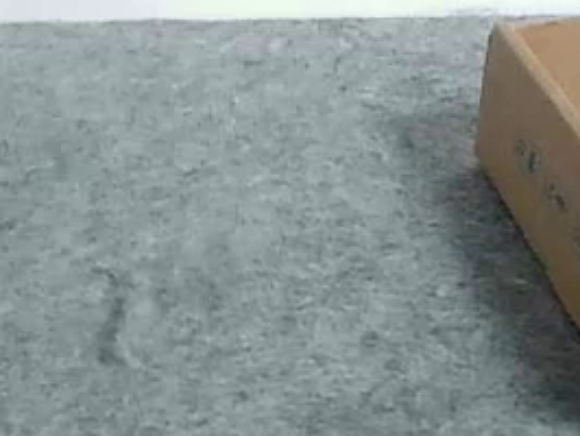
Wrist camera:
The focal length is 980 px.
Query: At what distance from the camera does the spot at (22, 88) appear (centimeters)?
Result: Approximately 41.6 centimeters
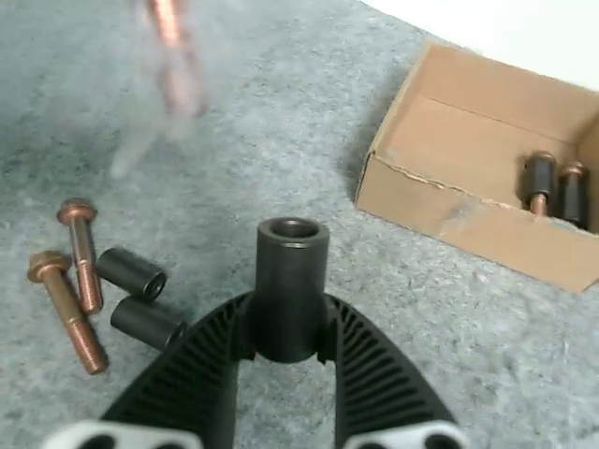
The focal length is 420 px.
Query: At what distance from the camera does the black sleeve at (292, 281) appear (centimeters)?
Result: Approximately 9.6 centimeters
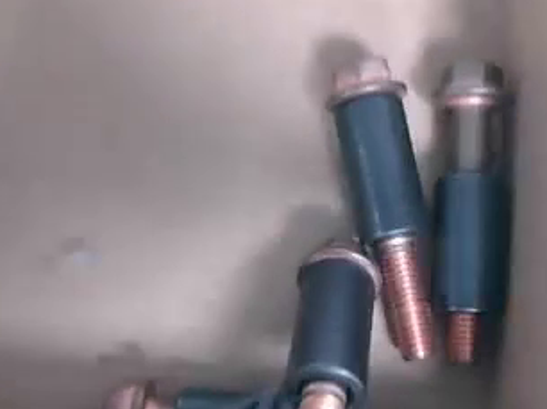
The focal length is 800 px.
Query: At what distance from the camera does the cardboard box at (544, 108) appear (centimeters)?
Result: Approximately 18.0 centimeters
